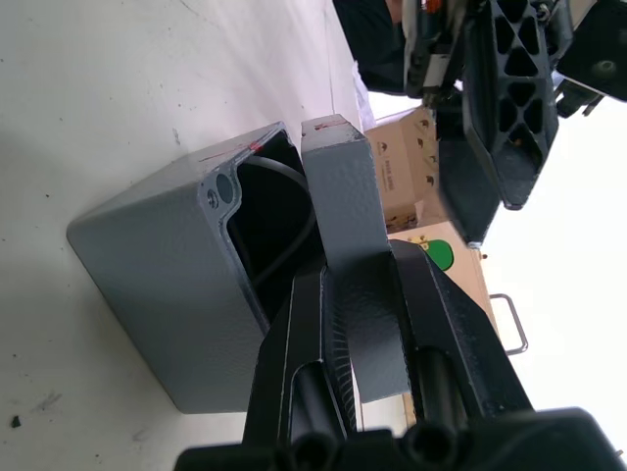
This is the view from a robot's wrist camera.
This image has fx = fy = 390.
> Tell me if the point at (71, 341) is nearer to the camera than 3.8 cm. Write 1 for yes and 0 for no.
0
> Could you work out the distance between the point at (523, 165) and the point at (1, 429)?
My estimate is 14.6 cm.
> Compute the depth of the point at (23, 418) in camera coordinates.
Looks like 8.0 cm.
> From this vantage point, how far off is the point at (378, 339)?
I'd say 9.4 cm.
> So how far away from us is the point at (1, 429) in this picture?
That's 7.6 cm.
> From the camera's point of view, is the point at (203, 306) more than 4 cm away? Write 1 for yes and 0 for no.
1
